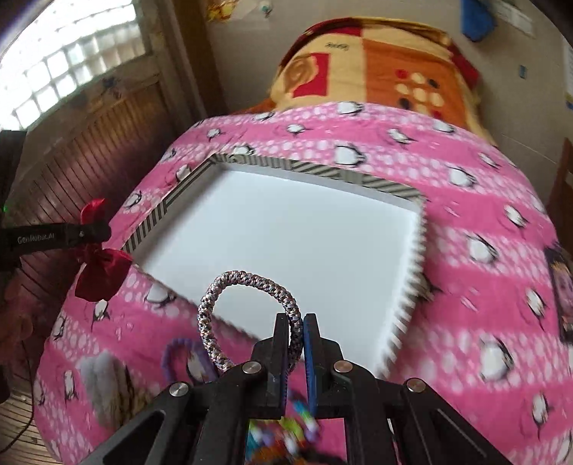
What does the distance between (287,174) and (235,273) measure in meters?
0.23

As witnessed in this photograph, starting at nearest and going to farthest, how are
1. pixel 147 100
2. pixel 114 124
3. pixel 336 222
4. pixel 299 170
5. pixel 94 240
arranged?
1. pixel 94 240
2. pixel 336 222
3. pixel 299 170
4. pixel 114 124
5. pixel 147 100

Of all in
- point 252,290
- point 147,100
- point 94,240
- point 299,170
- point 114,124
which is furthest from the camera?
point 147,100

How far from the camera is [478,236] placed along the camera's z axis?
238 mm

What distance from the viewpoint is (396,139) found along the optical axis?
363 millimetres

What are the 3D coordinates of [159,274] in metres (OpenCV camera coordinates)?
(-0.162, 0.049, 0.265)

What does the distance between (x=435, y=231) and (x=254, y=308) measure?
23.5 centimetres

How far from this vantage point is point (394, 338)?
0.534ft

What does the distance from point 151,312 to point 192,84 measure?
0.73 metres

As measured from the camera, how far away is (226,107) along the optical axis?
79.1cm

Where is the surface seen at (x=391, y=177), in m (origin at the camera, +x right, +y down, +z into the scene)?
(0.158, -0.086, 0.326)

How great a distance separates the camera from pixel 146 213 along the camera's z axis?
0.35 metres

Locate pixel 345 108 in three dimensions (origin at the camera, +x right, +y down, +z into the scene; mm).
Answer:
(114, -248, 410)

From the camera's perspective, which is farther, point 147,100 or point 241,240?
point 147,100

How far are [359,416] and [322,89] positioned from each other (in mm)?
555

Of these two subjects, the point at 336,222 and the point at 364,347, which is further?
the point at 336,222

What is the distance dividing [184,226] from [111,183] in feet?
1.20

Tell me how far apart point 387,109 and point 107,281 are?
51.2 centimetres

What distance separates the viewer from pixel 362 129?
0.39 metres

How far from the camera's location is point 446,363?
0.15 m

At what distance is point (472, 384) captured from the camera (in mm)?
131

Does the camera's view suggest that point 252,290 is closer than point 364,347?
No

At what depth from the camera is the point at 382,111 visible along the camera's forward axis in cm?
39.1
